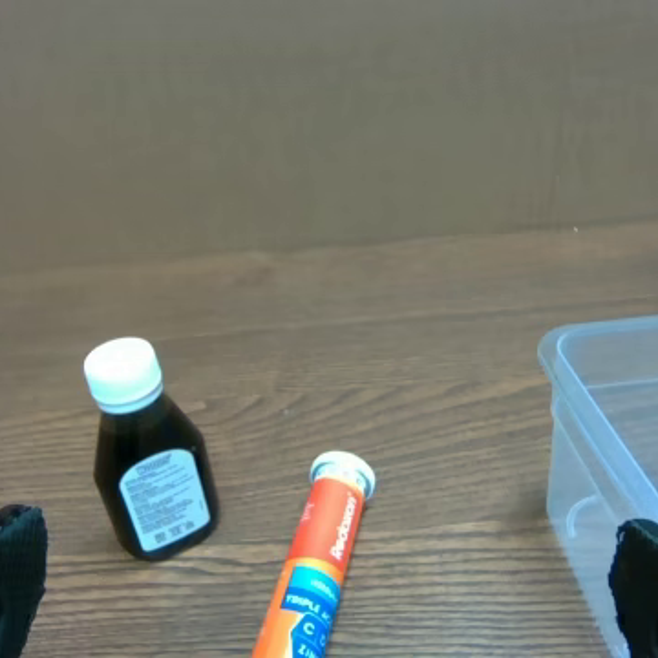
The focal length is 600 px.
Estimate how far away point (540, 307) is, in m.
0.47
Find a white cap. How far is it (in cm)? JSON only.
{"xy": [125, 373], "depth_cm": 25.1}
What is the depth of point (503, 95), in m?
0.54
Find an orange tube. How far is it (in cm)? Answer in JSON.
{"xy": [307, 596], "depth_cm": 24.0}
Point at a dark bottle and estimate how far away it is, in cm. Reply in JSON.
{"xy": [152, 468], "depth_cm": 26.7}
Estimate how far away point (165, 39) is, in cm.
50.9
